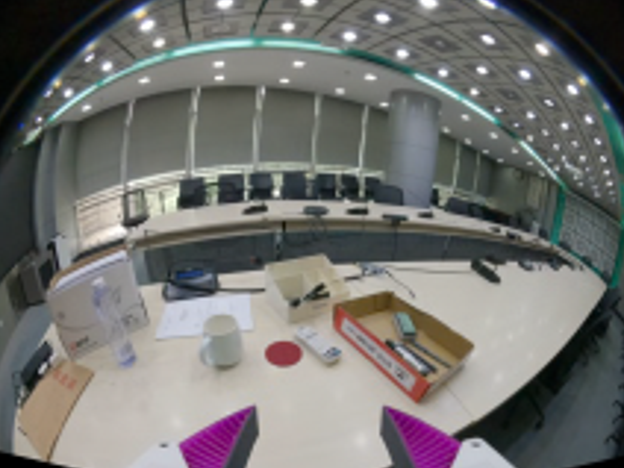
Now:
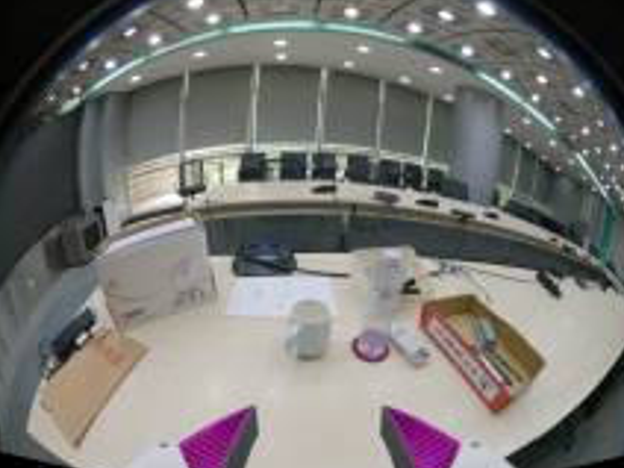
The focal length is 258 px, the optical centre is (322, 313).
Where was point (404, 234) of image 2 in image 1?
[335, 244]
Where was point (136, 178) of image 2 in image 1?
[85, 210]
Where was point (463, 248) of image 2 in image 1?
[399, 251]
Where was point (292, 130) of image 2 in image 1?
[229, 153]
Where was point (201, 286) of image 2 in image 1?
[134, 313]
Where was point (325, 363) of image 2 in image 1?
[240, 370]
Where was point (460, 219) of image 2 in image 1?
[392, 222]
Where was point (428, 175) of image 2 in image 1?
[364, 184]
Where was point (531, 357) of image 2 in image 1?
[457, 343]
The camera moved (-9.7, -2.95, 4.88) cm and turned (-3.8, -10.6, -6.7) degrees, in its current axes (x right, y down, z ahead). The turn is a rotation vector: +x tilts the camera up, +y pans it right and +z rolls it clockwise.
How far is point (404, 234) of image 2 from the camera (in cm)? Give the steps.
Same point in image 1: (335, 244)
Lens distortion: too large to triangulate
Estimated depth ≈ 208.2 cm
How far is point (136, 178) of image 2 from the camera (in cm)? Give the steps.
Same point in image 1: (85, 210)
Lens distortion: too large to triangulate
Estimated depth ≈ 353.9 cm
